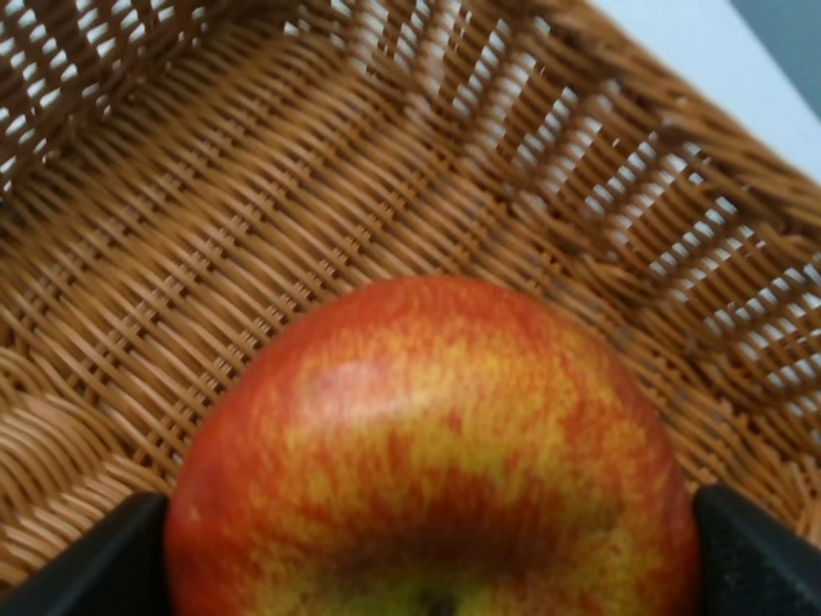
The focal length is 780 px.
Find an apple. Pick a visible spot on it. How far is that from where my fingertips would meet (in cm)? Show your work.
Where the fingertips would meet: pixel (429, 504), depth ≈ 12.0 cm
Apple: pixel (436, 438), depth ≈ 9.5 cm
Forward = object depth − fingertip depth = 9.5 − 12.0 = -2.5 cm
Right of the fingertips ≈ 0.0 cm
Down from the fingertips ≈ -1.4 cm
Straight-line distance = √(forward² + right² + down²) = √((-2.5)² + 0.0² + (-1.4)²) = 2.9 cm
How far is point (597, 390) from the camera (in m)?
0.103
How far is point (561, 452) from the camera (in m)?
0.096
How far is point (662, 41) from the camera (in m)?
0.270
